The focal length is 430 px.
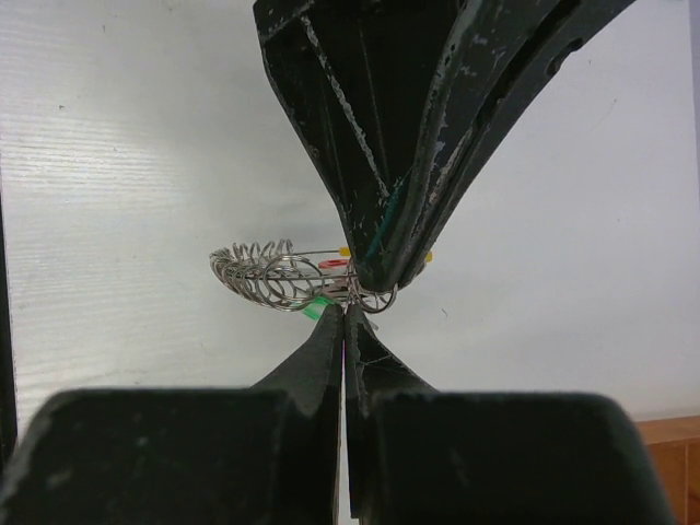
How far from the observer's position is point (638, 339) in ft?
1.537

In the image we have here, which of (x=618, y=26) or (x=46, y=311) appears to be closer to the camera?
(x=46, y=311)

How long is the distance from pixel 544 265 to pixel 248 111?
305 millimetres

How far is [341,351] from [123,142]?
0.241 m

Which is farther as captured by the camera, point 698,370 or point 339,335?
point 698,370

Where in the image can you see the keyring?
[257, 273]

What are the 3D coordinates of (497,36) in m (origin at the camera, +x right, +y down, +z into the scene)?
(0.025, -0.039, 0.072)

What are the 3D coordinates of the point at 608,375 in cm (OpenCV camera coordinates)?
(27.5, 11.9, 44.9)

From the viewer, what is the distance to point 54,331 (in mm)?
256

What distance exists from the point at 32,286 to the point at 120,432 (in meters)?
0.279

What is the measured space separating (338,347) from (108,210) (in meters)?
0.228

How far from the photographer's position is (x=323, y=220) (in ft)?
1.064

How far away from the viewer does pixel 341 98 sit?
0.105m

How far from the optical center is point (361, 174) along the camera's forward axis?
0.385ft

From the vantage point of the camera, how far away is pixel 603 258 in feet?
1.471

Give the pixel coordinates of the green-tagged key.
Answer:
(316,308)

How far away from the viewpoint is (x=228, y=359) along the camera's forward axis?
29.6 centimetres

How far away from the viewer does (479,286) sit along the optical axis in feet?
1.256

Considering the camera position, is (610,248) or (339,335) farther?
(610,248)
